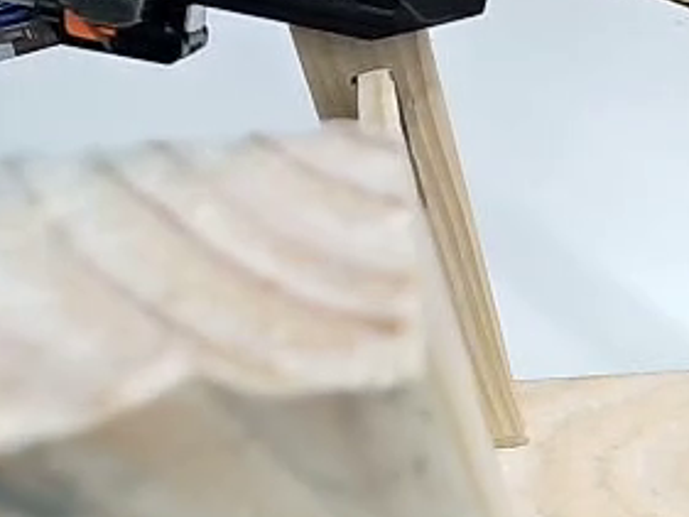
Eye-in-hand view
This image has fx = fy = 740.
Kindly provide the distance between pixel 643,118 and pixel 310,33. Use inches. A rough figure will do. Around 13in, point to point.
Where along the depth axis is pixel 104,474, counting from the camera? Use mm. That's 72mm.
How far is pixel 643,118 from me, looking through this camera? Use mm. The camera is 453mm from pixel 643,118.
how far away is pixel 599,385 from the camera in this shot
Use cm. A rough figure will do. It's 27cm away.
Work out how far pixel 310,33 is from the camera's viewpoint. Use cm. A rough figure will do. Its depth is about 20cm.
